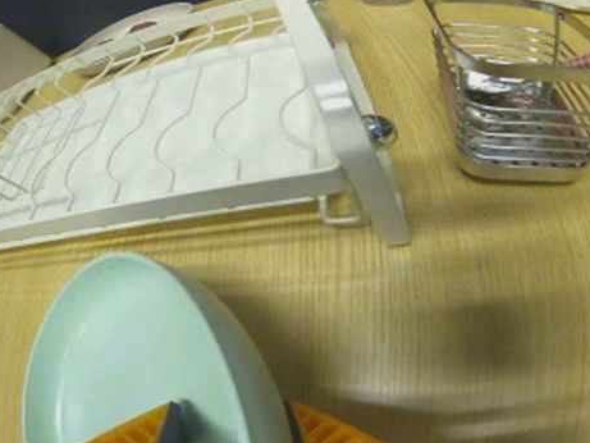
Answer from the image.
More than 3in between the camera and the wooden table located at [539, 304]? yes
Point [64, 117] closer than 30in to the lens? yes
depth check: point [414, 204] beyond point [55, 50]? no
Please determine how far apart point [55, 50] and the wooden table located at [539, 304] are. Around 30.4in, point to point.
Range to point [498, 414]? Approximately 6.2in.
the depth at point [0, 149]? 16.1in, roughly.
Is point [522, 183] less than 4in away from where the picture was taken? no
